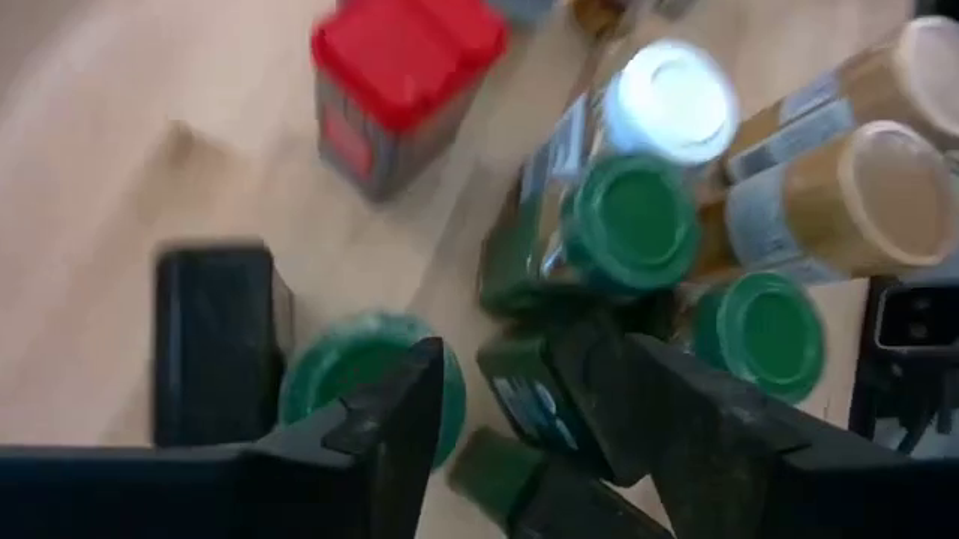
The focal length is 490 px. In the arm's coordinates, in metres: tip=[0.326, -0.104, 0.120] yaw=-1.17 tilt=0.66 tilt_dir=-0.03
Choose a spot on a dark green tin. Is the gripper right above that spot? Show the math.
Dark green tin: pixel (517, 396)
Where the gripper would land: (422, 377)
Offset right in the image: about 0.034 m
Offset up in the image: about -0.008 m
Image right, in the arm's axes = (cos(yaw), sin(yaw)) = (cos(-1.17), sin(-1.17)) = (0.390, -0.921)
Image up, in the arm's axes = (-sin(yaw), cos(yaw)) = (0.921, 0.390)
Move = offset right * image right + offset up * image up = 0.034 * (0.390, -0.921) + (-0.008) * (0.921, 0.390) = (0.006, -0.034) m
New position = tip + move = (0.326, -0.104) + (0.006, -0.034) = (0.332, -0.138) m
Length of the move = sqrt(0.006^2 + (-0.034)^2) = 0.035 m
Lined up (within 0.02 m)? 0.035 >= 0.02, so no
